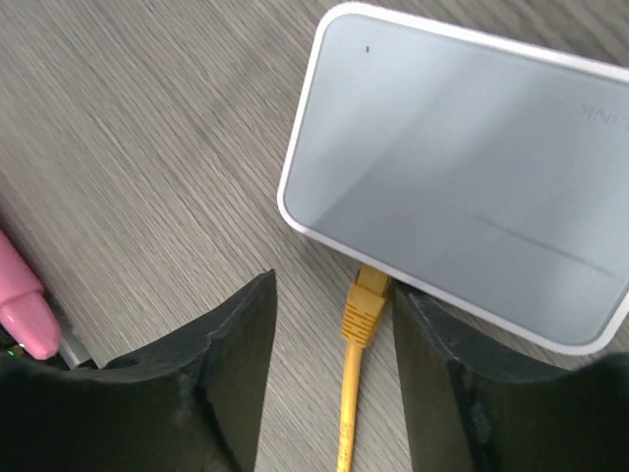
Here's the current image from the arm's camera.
1. What's the distance from my viewpoint to the point at [611, 83]? Roughly is fine. Tell me briefly.
Estimated at 9 cm.
2. The point at [428, 258] from the point at [432, 351], distance? Roughly is fine. Tell me briefly.
My estimate is 4 cm.
3. For the point at [162, 126] and the point at [616, 225], which is farther from the camera? Tell me briefly.
The point at [162, 126], it's more distant.
4. How far back from the lens is the point at [428, 258]? Roughly is fine. Tell me briefly.
It's 12 cm away.
5. Looking from the camera, how much further away is the point at [393, 52] than the point at [432, 351]? Roughly is fine. Tell me briefly.
The point at [393, 52] sits 3 cm further back.
6. Work out how far the point at [32, 243] is from the camera's viewpoint. Roughly is fine. Tell me briefly.
26 cm, roughly.
